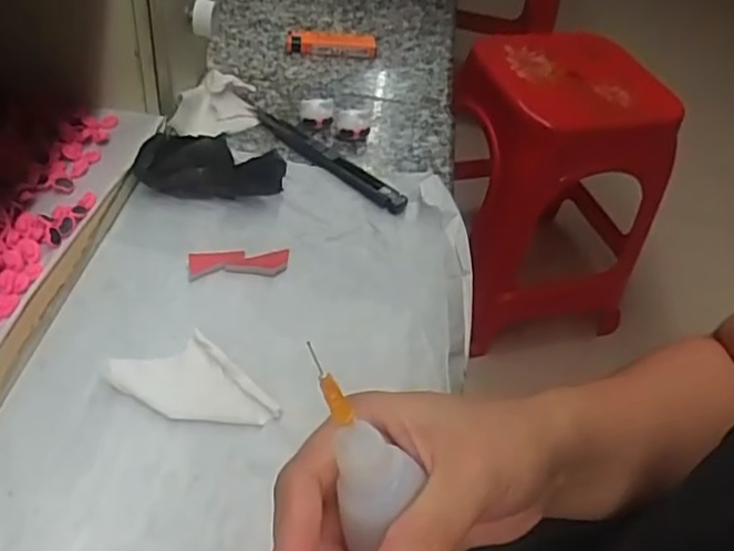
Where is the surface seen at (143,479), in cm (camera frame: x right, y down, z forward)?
(-10.0, 9.1, 29.5)

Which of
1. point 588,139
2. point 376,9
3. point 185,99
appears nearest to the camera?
point 185,99

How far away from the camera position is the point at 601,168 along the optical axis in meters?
1.146

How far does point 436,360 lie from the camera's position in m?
0.367

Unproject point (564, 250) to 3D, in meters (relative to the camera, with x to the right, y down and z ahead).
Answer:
(0.485, -0.063, 1.681)

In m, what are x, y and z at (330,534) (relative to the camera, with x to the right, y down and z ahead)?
(-0.012, 0.080, 0.209)

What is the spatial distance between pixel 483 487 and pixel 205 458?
149mm

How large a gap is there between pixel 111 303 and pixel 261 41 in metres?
0.325

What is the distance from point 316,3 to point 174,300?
0.422m

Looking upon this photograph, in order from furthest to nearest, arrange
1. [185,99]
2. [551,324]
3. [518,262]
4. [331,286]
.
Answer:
[551,324], [518,262], [185,99], [331,286]

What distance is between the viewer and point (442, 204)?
43.6cm

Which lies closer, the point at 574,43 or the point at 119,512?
the point at 119,512

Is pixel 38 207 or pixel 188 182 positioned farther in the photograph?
pixel 188 182

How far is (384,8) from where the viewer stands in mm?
680

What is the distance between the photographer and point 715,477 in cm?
24.7

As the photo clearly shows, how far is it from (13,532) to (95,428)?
0.054 meters

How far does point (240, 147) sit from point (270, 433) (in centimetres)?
22.9

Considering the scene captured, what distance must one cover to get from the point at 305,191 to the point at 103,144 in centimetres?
13.3

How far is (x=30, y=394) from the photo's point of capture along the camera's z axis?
0.313m

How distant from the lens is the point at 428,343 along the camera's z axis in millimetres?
371

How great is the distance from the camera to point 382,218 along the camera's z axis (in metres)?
0.441

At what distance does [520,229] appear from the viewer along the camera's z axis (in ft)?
3.861

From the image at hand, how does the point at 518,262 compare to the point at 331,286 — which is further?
the point at 518,262
